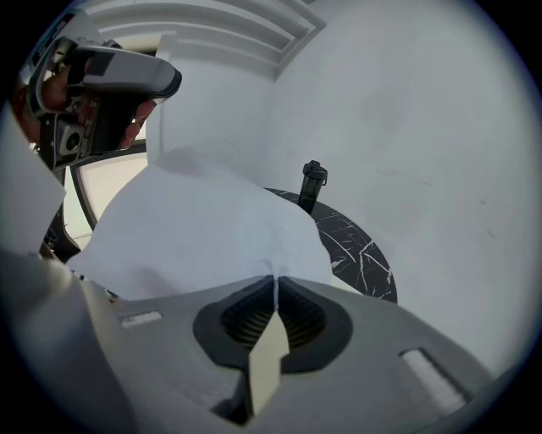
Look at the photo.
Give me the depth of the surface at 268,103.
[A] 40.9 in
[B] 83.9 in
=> A
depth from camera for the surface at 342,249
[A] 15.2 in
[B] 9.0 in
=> A
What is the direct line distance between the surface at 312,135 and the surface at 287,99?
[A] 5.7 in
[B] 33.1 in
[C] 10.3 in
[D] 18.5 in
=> D
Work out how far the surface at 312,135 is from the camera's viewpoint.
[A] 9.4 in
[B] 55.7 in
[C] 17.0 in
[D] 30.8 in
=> D
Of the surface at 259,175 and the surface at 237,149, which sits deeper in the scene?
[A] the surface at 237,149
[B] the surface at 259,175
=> B
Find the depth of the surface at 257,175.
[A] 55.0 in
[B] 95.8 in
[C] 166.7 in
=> A
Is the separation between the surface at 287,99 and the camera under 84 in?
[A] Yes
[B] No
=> A
